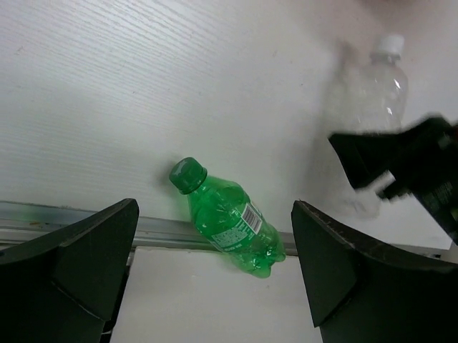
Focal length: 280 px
To carry the white cap at pixel (x=390, y=44) over to the green bottle at pixel (x=226, y=217), should the arm head toward the right side of the frame? no
If a robot asked for the item further right, in the camera's view, chose wrongly, which did it take, the green bottle at pixel (x=226, y=217) or the white cap at pixel (x=390, y=44)? the green bottle
Which of the green bottle at pixel (x=226, y=217) or the white cap at pixel (x=390, y=44) sits with a smaller gap to the image's upper border? the white cap
Scanning the photo from top to bottom, do you reach the green bottle at pixel (x=226, y=217) before the white cap at pixel (x=390, y=44)? no
Claim one says the white cap at pixel (x=390, y=44) is the smaller object; claim two says the green bottle at pixel (x=226, y=217) is the smaller object. Which is wrong, claim one or claim two? claim two
